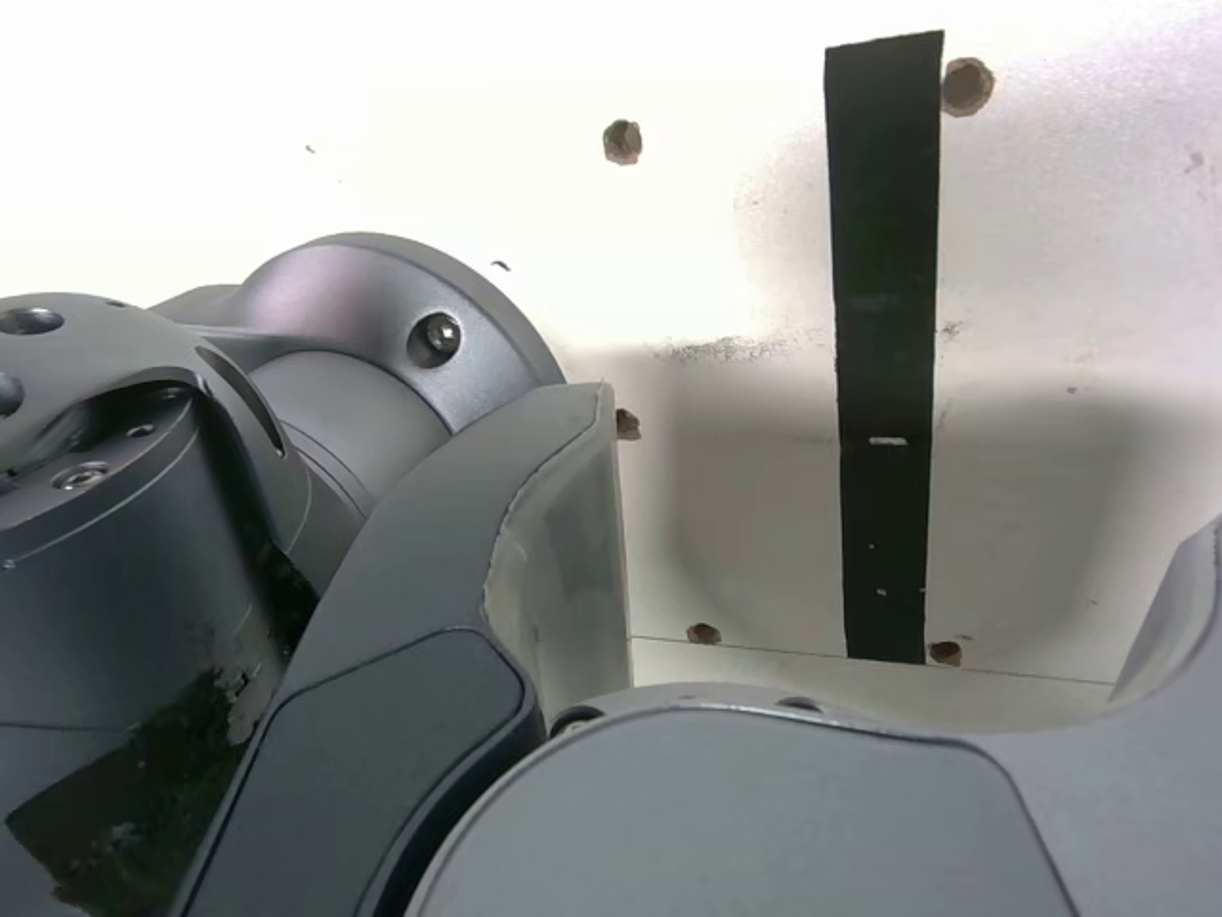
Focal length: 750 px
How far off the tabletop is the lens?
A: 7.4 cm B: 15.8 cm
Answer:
B: 15.8 cm
